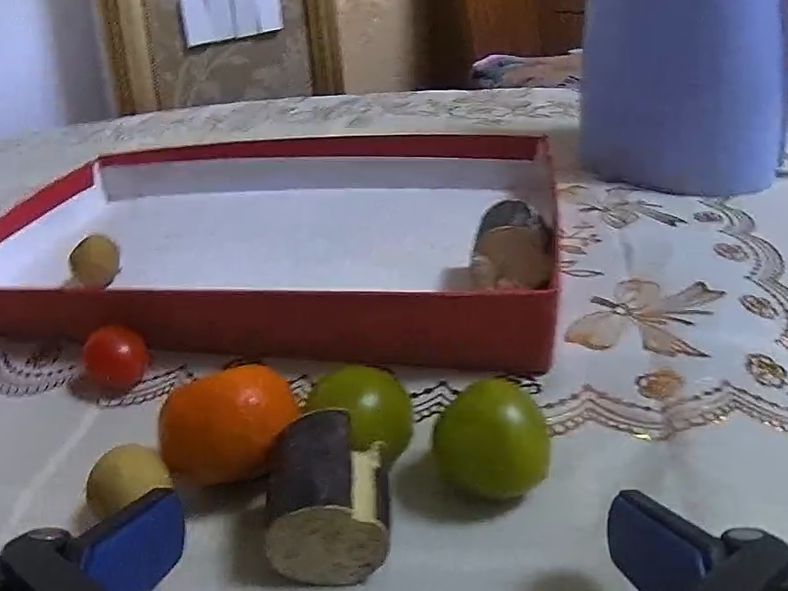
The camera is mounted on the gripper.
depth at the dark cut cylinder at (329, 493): 0.16m.
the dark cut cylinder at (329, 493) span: 0.05m.
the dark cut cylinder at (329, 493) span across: 0.03m.
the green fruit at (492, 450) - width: 0.03m.
